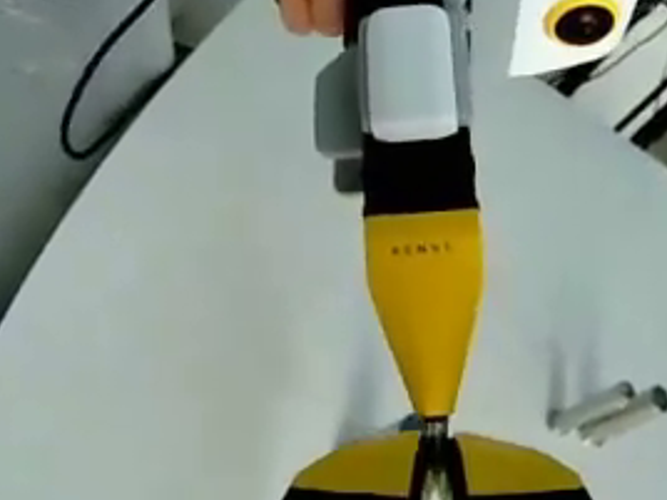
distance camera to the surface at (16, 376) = 201 mm
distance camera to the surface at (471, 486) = 87 mm
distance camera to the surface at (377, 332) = 292 mm
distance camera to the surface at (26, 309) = 219 mm
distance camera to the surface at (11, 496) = 173 mm
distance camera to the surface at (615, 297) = 399 mm
